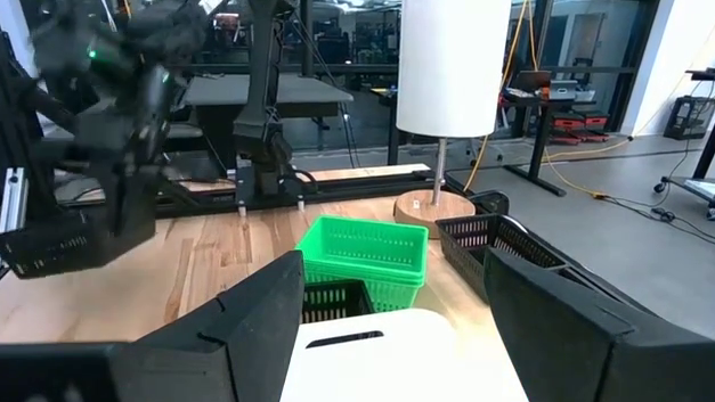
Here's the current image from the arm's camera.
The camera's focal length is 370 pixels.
How far off is point (310, 164) from whoever took this picture? Reply in plain English.
About 335 cm.
From point (688, 131), how far is point (154, 281)? Reply in plain English.
Approximately 578 cm.
Please report the distance between the lens and point (688, 131). Reply in plain English.
Looks like 432 cm.
For the log: distance between point (574, 236) and point (310, 164)? Reply in plain English.
I get 215 cm.
300 cm — is point (649, 273) closer than that to the camera?
yes
Am I right that point (138, 227) is closer to the camera than point (154, 281), or not?
yes
Guess how far point (212, 96) is from the lens. Reply in plain English.
The depth is 104 cm.
